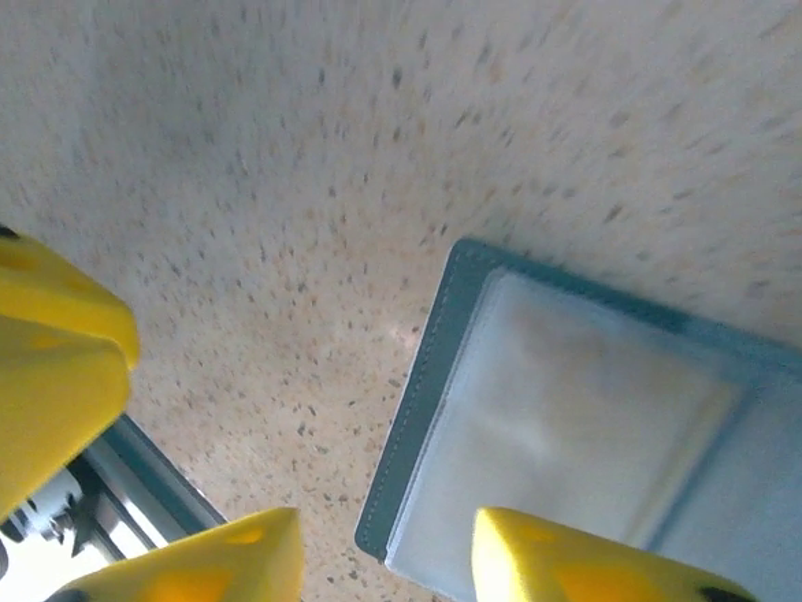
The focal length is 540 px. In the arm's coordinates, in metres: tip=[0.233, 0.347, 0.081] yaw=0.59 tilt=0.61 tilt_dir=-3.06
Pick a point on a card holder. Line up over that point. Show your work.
Card holder: pixel (583, 426)
Where the gripper would land: (519, 414)
Gap right in the picture ≈ 0.018 m
Gap up in the picture ≈ 0.000 m
Picture right, in the arm's axes = (cos(yaw), sin(yaw)) = (cos(0.59), sin(0.59)) = (0.831, 0.556)
Picture up, in the arm's axes = (-sin(yaw), cos(yaw)) = (-0.556, 0.831)
Move = gap right · picture right + gap up · picture up = 0.018 · (0.831, 0.556) + 0.000 · (-0.556, 0.831) = (0.015, 0.010) m
New position = tip + move = (0.233, 0.347) + (0.015, 0.010) = (0.248, 0.357) m
Distance to move = √(0.015² + 0.010²) = 0.018 m
Lined up before moving (within 0.02 m)? 0.018 < 0.02, so yes
